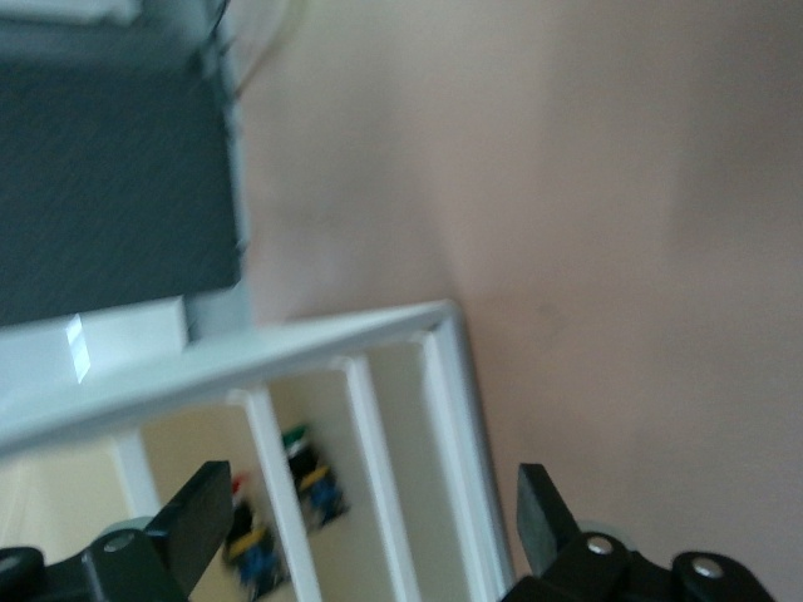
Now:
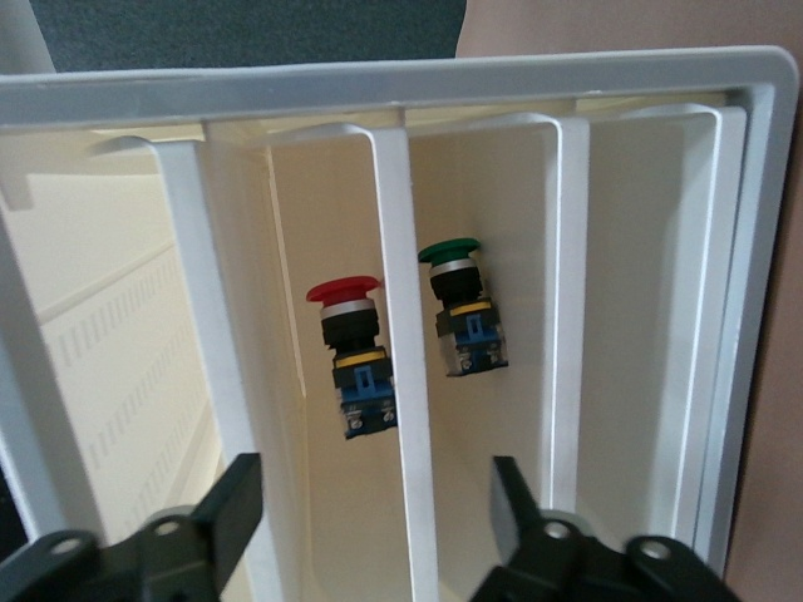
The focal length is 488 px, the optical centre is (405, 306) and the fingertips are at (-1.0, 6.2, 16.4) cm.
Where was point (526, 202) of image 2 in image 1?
[337, 398]
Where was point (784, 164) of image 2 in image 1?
[467, 349]
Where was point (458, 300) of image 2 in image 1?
[304, 473]
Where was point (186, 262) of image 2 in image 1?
[134, 500]
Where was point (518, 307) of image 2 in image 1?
[346, 464]
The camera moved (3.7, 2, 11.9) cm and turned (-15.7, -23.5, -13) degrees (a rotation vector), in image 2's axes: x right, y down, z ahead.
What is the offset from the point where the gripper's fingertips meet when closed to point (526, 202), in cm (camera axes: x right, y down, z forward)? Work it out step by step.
Match in image 1: (337, 398)
Lens distortion: small
With the camera's turn undone = (337, 398) rotated by (15.7, 23.5, 13) degrees = (536, 268)
Shift in y = 268 − 202 = 66 px
Pixels from centre = 268 − 306 = -38 px
Depth = (focal length × move down − pixels from centre × move ahead) / shift = (488 × 2 − (-38) × 11.9) / 66 = (976 − (-452.2)) / 66 = 1428.2 / 66 = 21.6 cm
Right of the camera = (x − centre x) × depth / focal length = (526 − 405) × 21.6 / 488 = 5.4 cm
Down from the camera = (y − centre y) × depth / focal length = (202 − 306) × 21.6 / 488 = -4.6 cm
Offset = (right, down, depth) − fingertips = (5.4, -4.6, 21.6) − (-1.0, 6.2, 16.4) = (6.4, -10.8, 5.2) cm
Is that point where the fingertips would close? no
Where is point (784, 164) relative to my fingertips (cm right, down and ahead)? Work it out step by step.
Match in image 1: (467, 349)
Lens distortion: small
With the camera's turn undone = (467, 349) rotated by (15.7, 23.5, 13) degrees = (699, 250)
Shift in y = 250 − 164 = 86 px
Pixels from centre = 250 − 306 = -56 px
Depth = (focal length × move down − pixels from centre × move ahead) / shift = (488 × 2 − (-56) × 11.9) / 86 = (976 − (-666.4)) / 86 = 1642.4 / 86 = 19.1 cm
Right of the camera ≈ 15.0 cm
Down from the camera ≈ -5.6 cm
Offset = (right, down, depth) − fingertips = (15.0, -5.6, 19.1) − (-1.0, 6.2, 16.4) = (16.0, -11.8, 2.7) cm
Is that point where the fingertips would close? no
